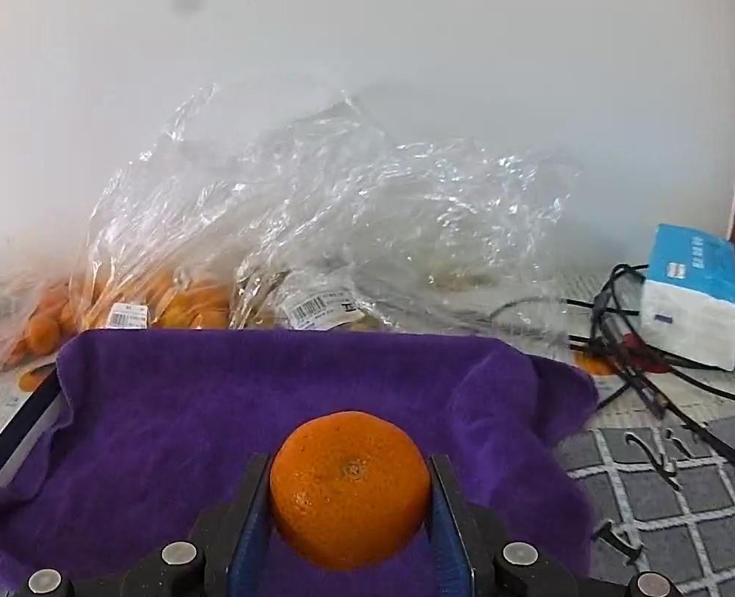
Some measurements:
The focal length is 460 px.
[request] ok so pixel (378, 586) and the purple towel at (207, 431), which one is further away from the camera in this shot
[reply] purple towel at (207, 431)
[request] what is distance of pixel (498, 322) to the camera
Give it in m. Just the number.
[reply] 0.33
[request] Depth comparison between pixel (39, 185) and pixel (506, 254): which is farther?
[reply] pixel (39, 185)
[request] how far is pixel (498, 322) from pixel (39, 185) in real life
Give it in m. Just the number.
[reply] 0.50
[request] In this image, which is closer: pixel (193, 562) or pixel (87, 288)?
[reply] pixel (193, 562)
[request] Guess how far pixel (29, 123) is from the lens. Give it in m. Just the number.
[reply] 0.38
[request] Report the point-to-point distance between pixel (506, 254) and the purple towel at (207, 431). Give it in m. Just the number.
[reply] 0.26
